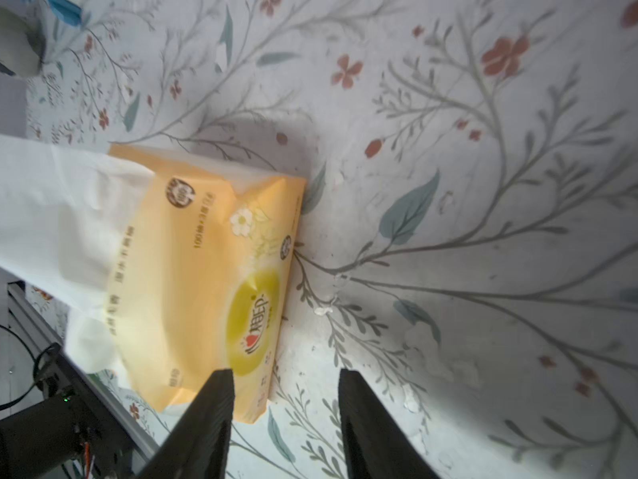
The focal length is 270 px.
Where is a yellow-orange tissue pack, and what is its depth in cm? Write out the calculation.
Pixel: (198, 278)
Endpoints: (112, 271), (284, 300)
Size in the image = √((284 − 112)² + (300 − 271)²) = 174 px
Real size ≈ 7.6 cm
Depth = focal length × real size ÷ size in the image = 270 × 7.6 ÷ 174 = 11.8 cm
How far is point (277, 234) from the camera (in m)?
0.120
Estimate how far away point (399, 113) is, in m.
0.113
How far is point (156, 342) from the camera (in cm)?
10.6
